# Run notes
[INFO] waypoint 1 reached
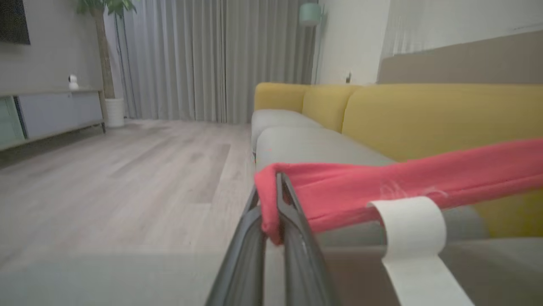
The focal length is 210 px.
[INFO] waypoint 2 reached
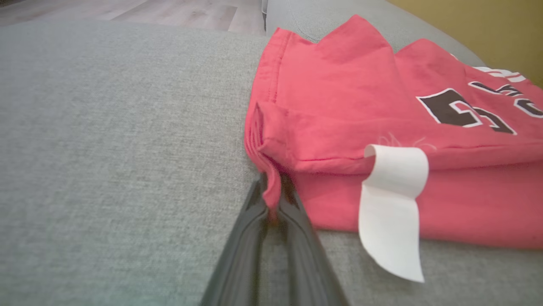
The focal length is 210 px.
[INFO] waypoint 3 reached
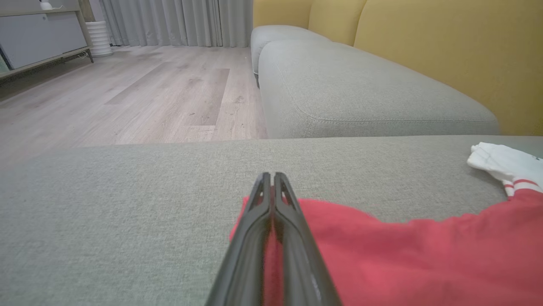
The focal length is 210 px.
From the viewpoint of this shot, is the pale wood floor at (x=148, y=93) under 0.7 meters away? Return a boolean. False
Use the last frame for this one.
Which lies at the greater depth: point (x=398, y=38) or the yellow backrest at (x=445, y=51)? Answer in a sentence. I think point (x=398, y=38).
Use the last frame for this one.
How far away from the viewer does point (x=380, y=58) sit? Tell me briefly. Roughly 0.84 meters from the viewpoint.
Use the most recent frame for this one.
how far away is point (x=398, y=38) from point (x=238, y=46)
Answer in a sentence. That's roughly 2.68 meters.
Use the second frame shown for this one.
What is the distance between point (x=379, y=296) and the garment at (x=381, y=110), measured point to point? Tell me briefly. About 0.11 meters apart.
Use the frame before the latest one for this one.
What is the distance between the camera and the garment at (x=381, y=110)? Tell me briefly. 0.14 meters.
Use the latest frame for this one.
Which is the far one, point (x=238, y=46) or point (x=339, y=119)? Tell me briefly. Looks like point (x=238, y=46).
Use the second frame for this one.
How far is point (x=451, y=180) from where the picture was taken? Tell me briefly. About 0.10 meters from the camera.
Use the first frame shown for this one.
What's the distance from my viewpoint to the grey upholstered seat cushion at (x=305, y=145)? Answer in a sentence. The camera is 0.95 meters from the grey upholstered seat cushion at (x=305, y=145).
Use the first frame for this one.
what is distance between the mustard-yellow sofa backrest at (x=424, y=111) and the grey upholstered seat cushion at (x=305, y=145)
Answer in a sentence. It's about 0.49 meters.
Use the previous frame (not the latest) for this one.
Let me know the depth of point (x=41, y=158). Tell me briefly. Maybe 0.09 meters.
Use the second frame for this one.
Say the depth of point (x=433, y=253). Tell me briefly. Roughly 0.09 meters.
